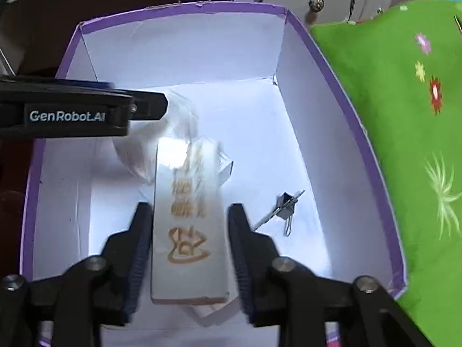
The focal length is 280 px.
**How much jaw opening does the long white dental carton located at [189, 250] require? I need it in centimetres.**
Around 3 centimetres across.

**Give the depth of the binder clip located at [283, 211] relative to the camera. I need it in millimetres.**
273 millimetres from the camera.

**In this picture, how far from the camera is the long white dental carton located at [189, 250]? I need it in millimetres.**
Roughly 104 millimetres from the viewpoint.

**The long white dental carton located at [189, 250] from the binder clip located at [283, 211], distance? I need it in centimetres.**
The distance is about 20 centimetres.

